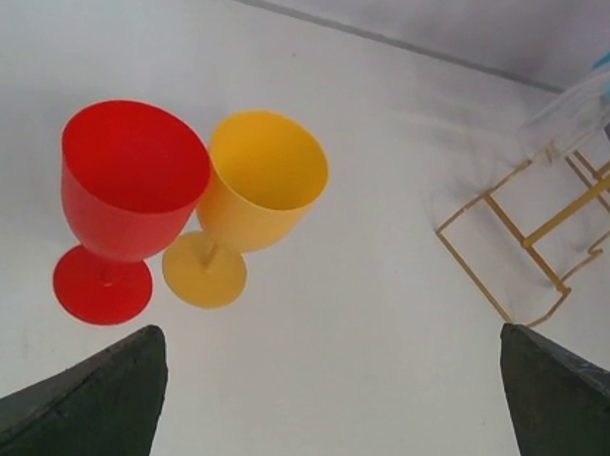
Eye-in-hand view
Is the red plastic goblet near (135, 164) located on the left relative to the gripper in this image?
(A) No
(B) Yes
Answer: (B)
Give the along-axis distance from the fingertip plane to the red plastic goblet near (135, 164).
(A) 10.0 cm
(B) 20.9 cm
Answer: (B)
